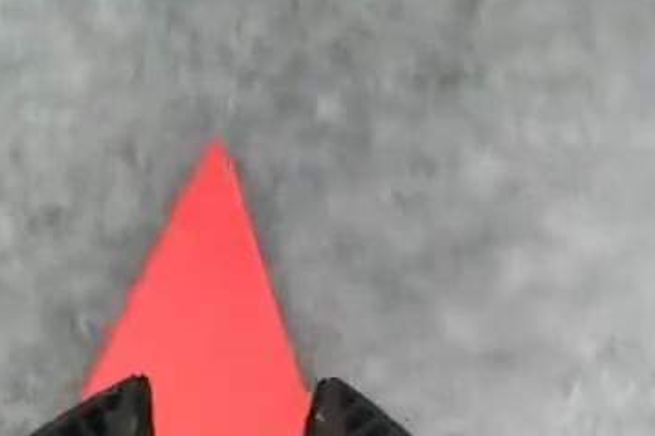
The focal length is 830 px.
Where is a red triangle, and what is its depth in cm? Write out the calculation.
Pixel: (204, 319)
Edge pixels: (100, 353), (274, 297)
Size in the image = sqrt((274 - 100)^2 + (353 - 297)^2) = 183 px
True size ≈ 3.8 cm
Distance = focal length * true size / size in the image = 830 * 3.8 / 183 = 17.2 cm
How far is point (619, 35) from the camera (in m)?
0.163
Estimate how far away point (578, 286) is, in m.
0.176
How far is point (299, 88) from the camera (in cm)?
16.3
